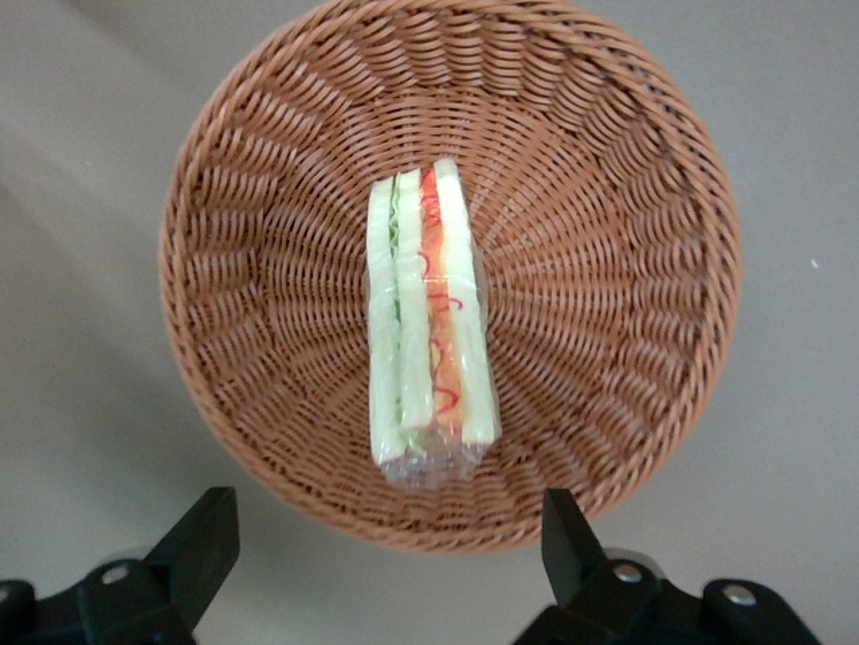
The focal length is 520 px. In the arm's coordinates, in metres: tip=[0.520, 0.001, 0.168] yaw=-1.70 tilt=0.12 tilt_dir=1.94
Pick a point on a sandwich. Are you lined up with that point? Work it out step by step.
Sandwich: at (430, 323)
Going straight down, the gripper lands at: (411, 442)
Offset right in the picture ≈ 0.005 m
Offset up in the picture ≈ 0.041 m
Picture right, in the arm's axes = (cos(yaw), sin(yaw)) = (cos(-1.70), sin(-1.70)) = (-0.129, -0.992)
Picture up, in the arm's axes = (-sin(yaw), cos(yaw)) = (0.992, -0.129)
Move = offset right × picture right + offset up × picture up = 0.005 × (-0.129, -0.992) + 0.041 × (0.992, -0.129) = (0.040, -0.010) m
New position = tip + move = (0.520, 0.001) + (0.040, -0.010) = (0.560, -0.009) m
Distance to move = √(0.040² + (-0.010)²) = 0.041 m
Lined up (within 0.02 m)? 0.041 ≥ 0.02, so no
